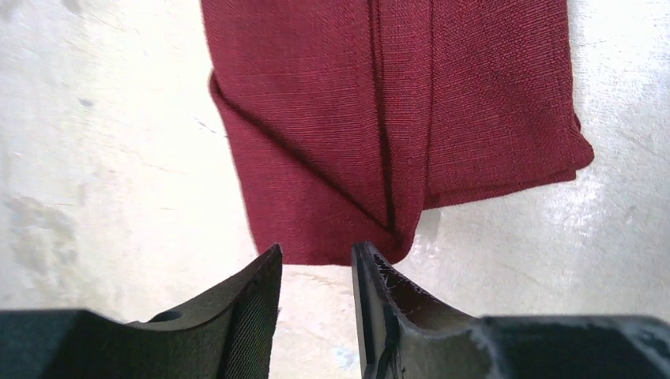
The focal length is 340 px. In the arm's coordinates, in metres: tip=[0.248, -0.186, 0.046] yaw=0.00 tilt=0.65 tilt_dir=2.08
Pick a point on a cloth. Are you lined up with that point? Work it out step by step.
Cloth: at (394, 100)
Going straight down, the gripper lands at: (339, 233)
Gap right in the image ≈ 0.023 m
Gap up in the image ≈ 0.063 m
Image right, in the arm's axes = (cos(yaw), sin(yaw)) = (cos(0.00), sin(0.00)) = (1.000, 0.000)
Image up, in the arm's axes = (-sin(yaw), cos(yaw)) = (0.000, 1.000)
Move = gap right × image right + gap up × image up = 0.023 × (1.000, 0.000) + 0.063 × (0.000, 1.000) = (0.023, 0.063) m
Goal = tip + move = (0.248, -0.186) + (0.023, 0.063) = (0.271, -0.123) m
Length of the move = √(0.023² + 0.063²) = 0.067 m
Lined up (within 0.02 m)? 0.067 ≥ 0.02, so no
